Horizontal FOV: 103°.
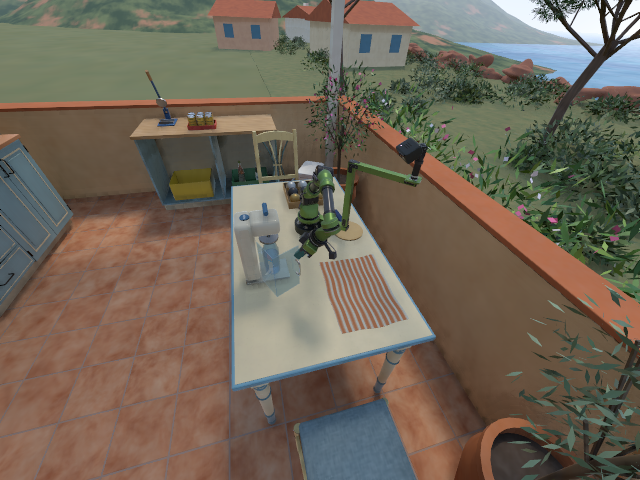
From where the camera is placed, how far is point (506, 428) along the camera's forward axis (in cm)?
102.4

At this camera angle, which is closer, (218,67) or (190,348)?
(190,348)

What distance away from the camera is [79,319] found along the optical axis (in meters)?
1.86

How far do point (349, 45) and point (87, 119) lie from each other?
2322.1 centimetres

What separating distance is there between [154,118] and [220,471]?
121.88 inches

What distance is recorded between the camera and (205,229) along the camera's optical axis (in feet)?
8.77

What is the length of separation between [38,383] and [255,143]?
2.15 meters

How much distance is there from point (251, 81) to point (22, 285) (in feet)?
56.54

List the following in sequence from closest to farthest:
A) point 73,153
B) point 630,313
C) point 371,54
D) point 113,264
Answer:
point 630,313, point 113,264, point 73,153, point 371,54

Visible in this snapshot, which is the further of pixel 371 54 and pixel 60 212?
pixel 371 54

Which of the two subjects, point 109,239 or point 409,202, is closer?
point 409,202

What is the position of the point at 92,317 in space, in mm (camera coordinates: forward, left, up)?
(1872, 1669, -569)

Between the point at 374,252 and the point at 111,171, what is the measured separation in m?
3.21

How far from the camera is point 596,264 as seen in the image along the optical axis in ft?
14.76

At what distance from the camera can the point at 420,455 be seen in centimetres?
134.2

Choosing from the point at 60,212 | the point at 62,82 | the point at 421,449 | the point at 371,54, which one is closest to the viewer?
the point at 421,449

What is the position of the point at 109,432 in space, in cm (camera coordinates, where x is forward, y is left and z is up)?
(136.9, 113.0, -103.3)

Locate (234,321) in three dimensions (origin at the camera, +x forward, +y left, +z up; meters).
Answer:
(1.052, 0.353, -0.336)

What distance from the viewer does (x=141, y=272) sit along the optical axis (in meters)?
2.21

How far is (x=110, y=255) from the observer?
2345 mm

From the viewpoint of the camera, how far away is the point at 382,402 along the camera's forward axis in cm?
110.0

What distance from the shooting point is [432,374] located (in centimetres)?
165.2

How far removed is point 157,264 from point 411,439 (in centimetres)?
231.6
